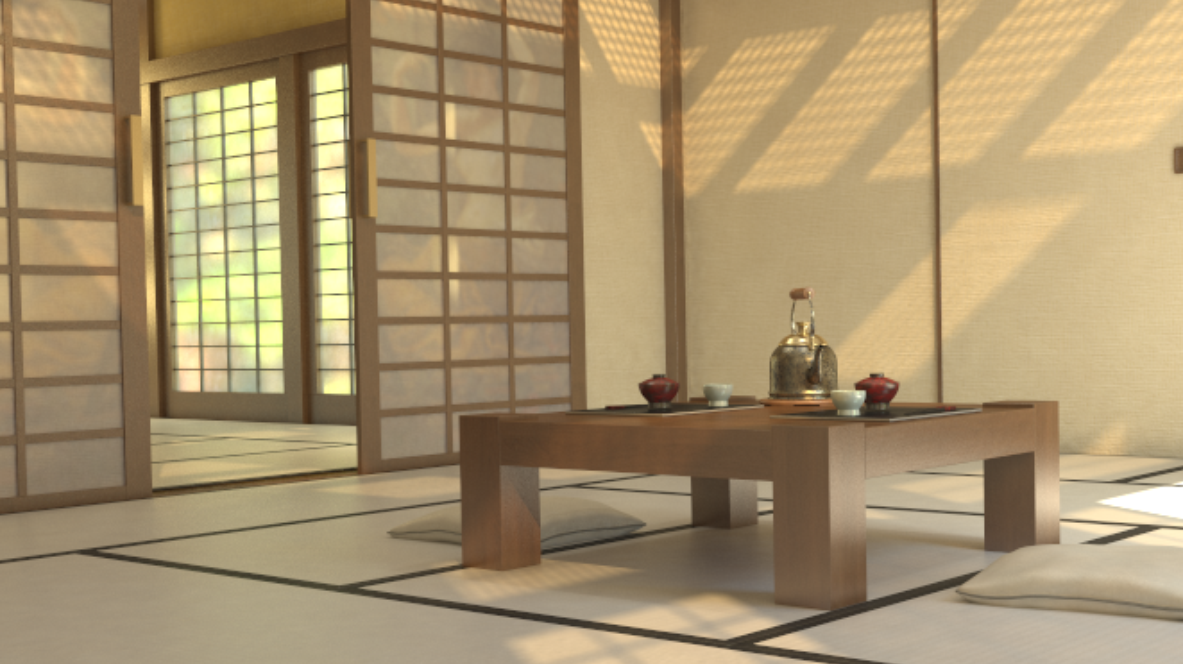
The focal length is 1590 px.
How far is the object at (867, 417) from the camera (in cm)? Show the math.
Edges: (769, 410), (980, 412)
Actual size ≈ 46.7 cm
Size in pixels = sqrt((980 - 769)^2 + (412 - 410)^2) = 211 px
Distance from the camera = focal length * actual size / size in pixels = 1590 * 46.7 / 211 = 351.9 cm
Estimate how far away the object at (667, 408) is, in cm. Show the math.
Edges: (577, 414), (757, 400)
Actual size ≈ 43.8 cm
Size in pixels = sqrt((757 - 577)^2 + (414 - 400)^2) = 181 px
Distance from the camera = focal length * actual size / size in pixels = 1590 * 43.8 / 181 = 384.8 cm
